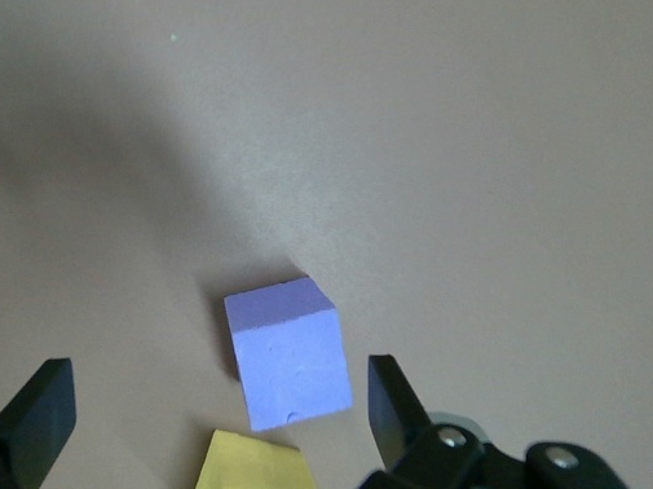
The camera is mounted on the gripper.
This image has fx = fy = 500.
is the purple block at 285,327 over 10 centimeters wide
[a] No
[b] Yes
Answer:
[a] No
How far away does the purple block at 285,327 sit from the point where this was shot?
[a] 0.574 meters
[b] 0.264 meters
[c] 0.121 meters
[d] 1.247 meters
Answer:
[b] 0.264 meters
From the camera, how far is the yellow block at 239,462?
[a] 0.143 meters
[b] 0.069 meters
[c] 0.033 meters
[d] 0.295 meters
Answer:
[d] 0.295 meters
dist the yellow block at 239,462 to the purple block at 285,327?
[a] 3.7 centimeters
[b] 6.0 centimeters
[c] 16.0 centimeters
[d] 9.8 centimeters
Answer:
[d] 9.8 centimeters
